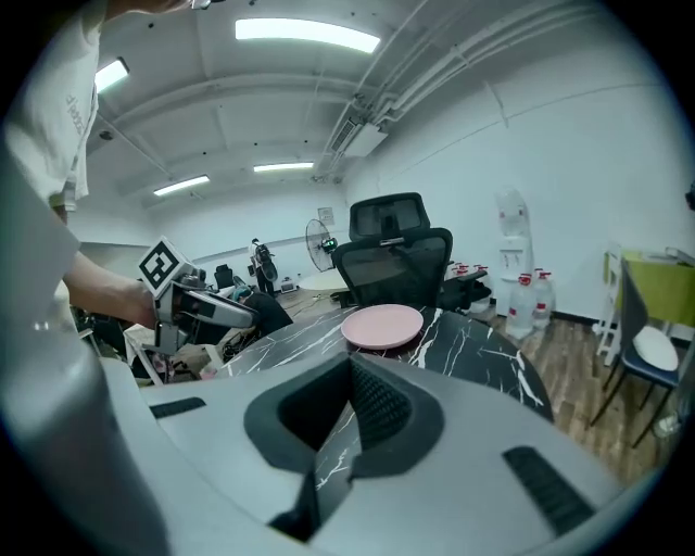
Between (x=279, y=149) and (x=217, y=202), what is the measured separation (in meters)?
2.242

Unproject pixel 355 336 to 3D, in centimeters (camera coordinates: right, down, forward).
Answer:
(1.9, 18.0, 47.3)

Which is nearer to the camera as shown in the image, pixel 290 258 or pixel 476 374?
pixel 476 374

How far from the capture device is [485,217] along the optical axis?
1533 mm

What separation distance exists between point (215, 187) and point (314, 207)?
110.13 inches

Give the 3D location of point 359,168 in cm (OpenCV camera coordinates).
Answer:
(26.5, -265.7, 366.2)

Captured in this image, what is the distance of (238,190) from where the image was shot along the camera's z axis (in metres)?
3.674

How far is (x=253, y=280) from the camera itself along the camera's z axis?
421.1 cm

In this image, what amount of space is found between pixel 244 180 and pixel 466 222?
4.972 metres

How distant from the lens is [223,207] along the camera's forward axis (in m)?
3.606

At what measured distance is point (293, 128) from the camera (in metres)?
2.467

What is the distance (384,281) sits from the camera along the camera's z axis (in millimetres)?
752

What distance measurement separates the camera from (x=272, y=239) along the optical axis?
13.999 feet

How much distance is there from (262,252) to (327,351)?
3.197 m

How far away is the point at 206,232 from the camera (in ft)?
11.624

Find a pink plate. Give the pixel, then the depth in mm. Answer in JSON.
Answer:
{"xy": [381, 325], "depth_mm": 513}

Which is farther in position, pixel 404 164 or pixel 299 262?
pixel 299 262

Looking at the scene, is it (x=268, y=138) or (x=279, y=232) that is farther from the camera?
(x=279, y=232)
